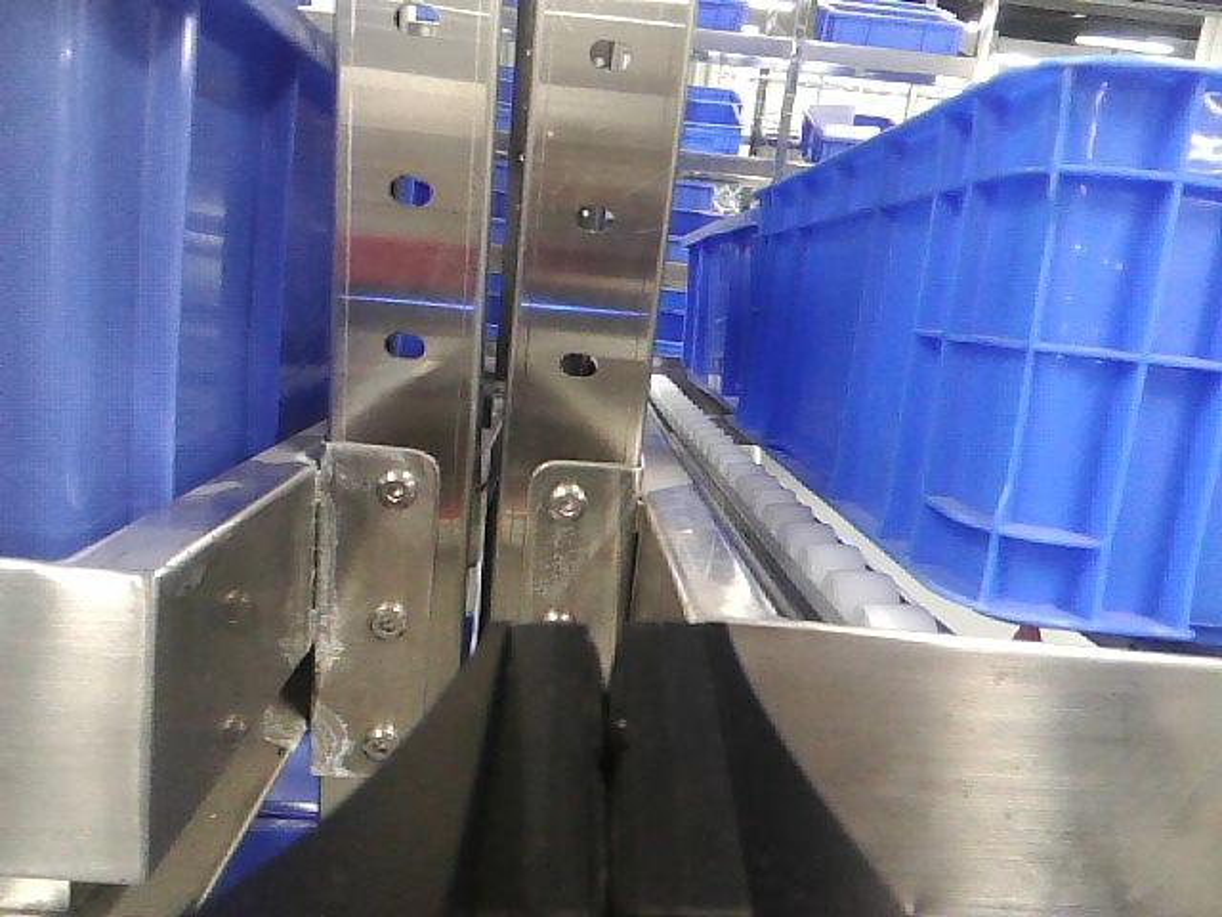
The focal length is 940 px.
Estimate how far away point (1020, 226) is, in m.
0.268
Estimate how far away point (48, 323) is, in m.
0.228
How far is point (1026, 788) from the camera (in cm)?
20.7
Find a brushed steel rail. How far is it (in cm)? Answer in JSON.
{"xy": [917, 767], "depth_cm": 21.0}
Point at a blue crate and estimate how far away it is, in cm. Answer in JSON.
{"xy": [993, 325], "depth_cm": 27.5}
